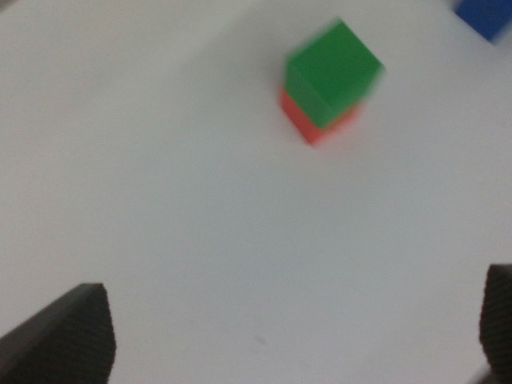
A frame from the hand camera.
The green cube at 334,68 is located 260 millimeters from the end effector's fingertips.
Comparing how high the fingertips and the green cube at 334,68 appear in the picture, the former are lower.
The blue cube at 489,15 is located 419 millimeters from the end effector's fingertips.
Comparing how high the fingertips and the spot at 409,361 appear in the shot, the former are higher.
